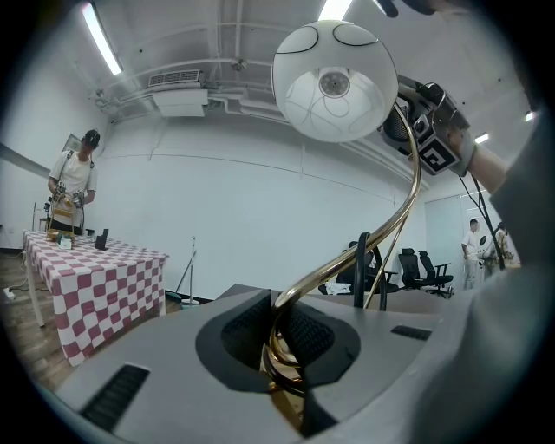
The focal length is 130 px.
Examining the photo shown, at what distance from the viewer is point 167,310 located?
106.1cm

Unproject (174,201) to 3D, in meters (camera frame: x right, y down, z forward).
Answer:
(-1.424, -0.275, 1.538)

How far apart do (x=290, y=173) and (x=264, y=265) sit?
1408 millimetres

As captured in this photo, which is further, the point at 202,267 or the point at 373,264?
the point at 373,264

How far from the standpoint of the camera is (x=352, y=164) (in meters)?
2.203

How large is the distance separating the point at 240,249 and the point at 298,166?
152.4 centimetres

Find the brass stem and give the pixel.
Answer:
(348, 259)

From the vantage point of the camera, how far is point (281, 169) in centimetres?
189.7

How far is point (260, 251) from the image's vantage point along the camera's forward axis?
5.648ft

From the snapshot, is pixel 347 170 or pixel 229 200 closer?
pixel 229 200

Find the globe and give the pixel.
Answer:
[336, 79]

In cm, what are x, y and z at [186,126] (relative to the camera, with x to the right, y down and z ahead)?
(-152.6, -161.5, 165.7)

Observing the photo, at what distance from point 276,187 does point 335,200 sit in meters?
0.993

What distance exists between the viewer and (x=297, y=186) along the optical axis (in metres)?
1.918

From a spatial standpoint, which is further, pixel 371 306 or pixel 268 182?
pixel 268 182

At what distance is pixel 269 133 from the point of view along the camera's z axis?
192.4 centimetres

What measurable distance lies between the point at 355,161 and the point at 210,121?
277.6 centimetres

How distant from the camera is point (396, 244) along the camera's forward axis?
2219 millimetres

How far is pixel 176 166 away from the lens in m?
1.578
